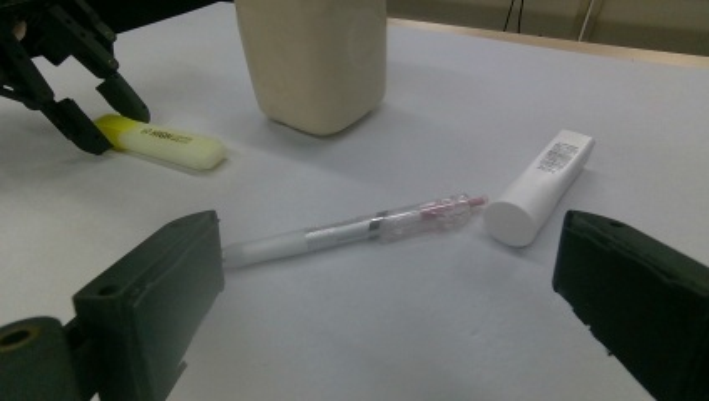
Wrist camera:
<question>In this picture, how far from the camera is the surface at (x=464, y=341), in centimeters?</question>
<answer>14.1 centimeters.</answer>
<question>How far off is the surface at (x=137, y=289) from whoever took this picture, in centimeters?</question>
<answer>5.9 centimeters.</answer>
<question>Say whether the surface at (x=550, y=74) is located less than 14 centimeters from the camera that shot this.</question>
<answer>No.</answer>
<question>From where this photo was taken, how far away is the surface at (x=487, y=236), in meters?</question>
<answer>0.181 meters.</answer>
